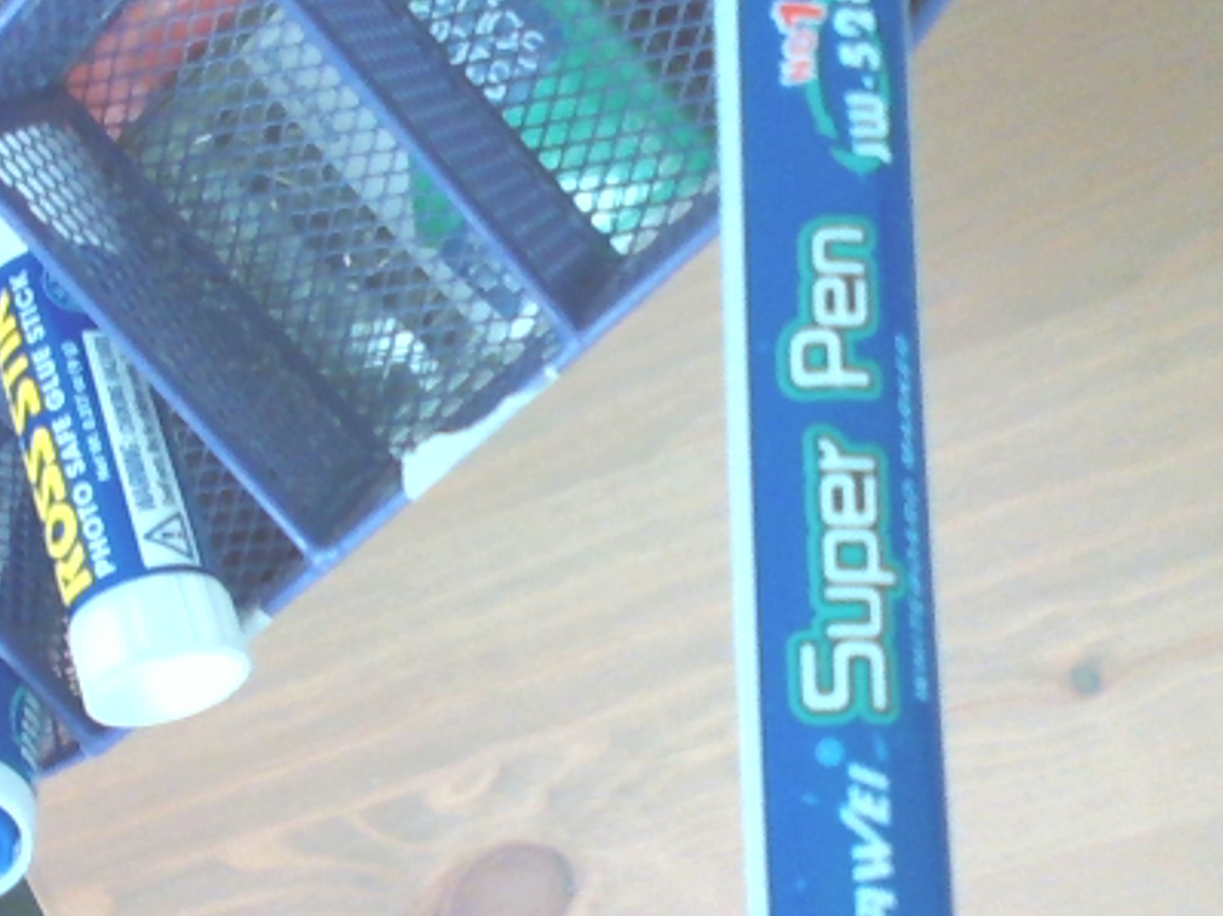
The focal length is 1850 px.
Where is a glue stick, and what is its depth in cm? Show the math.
Pixel: (81, 507)
Opposite edges: (22, 456), (155, 420)
Apparent size = sqrt((155 - 22)^2 + (456 - 420)^2) = 138 px
Real size ≈ 1.7 cm
Distance from the camera = focal length * real size / apparent size = 1850 * 1.7 / 138 = 22.8 cm
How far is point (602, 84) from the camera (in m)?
0.263
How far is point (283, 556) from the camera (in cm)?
24.0
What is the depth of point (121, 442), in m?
0.229
